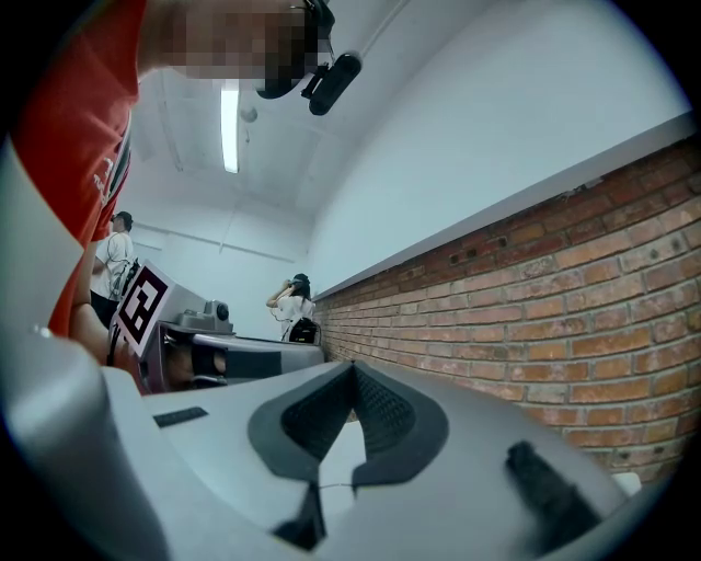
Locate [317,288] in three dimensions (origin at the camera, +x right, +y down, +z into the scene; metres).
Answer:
(-0.399, 0.096, 1.860)

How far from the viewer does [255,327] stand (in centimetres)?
222.8

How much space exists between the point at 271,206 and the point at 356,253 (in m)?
2.60

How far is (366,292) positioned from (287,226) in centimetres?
239.8

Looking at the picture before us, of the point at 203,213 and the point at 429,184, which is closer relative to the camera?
the point at 429,184

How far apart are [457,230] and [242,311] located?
2.70 meters

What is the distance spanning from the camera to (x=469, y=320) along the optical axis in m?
0.51

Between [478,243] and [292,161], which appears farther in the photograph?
[292,161]

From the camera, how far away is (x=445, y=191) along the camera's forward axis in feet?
1.81

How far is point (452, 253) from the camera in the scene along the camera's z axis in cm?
63.4

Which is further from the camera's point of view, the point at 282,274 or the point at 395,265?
the point at 282,274

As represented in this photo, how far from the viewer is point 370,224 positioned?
1.04m

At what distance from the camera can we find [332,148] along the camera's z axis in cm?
190.6

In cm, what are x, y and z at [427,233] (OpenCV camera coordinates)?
(29.8, -18.3, 60.5)

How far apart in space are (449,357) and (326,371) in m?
0.64

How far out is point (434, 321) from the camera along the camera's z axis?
650 millimetres

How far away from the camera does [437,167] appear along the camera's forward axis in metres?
0.60
